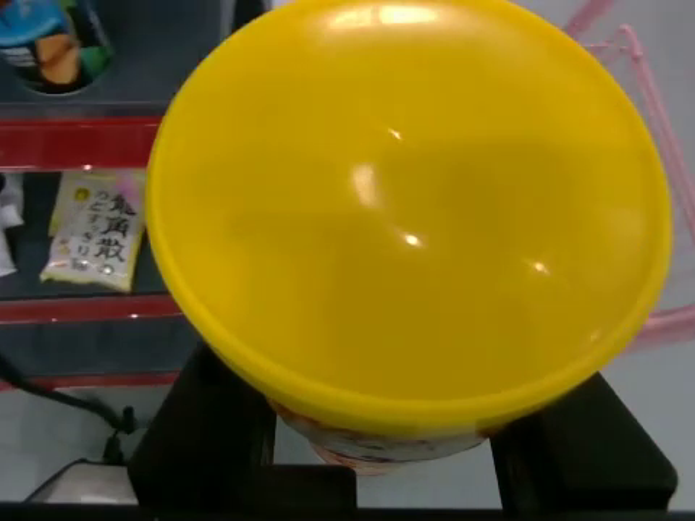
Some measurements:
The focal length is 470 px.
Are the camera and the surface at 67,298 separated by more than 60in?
no
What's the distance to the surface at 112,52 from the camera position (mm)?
340mm
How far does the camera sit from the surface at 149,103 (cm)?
33.4cm
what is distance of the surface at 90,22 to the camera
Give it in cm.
30.3cm
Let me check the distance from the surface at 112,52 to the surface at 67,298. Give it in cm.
49.0cm
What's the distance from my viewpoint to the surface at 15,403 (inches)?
42.6in
